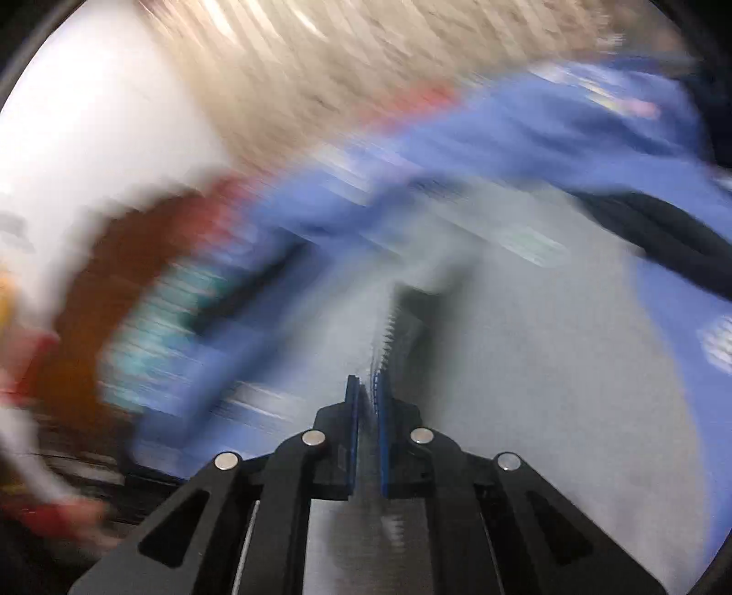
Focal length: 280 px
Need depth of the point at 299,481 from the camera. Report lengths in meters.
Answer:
0.063 meters
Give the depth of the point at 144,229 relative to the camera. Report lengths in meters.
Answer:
0.926 meters
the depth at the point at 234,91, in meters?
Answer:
1.054 meters
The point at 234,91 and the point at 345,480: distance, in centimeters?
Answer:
174.7 centimeters
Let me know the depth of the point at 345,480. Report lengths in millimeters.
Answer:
68 millimeters
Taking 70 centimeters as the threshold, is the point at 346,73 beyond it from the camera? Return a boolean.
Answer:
true
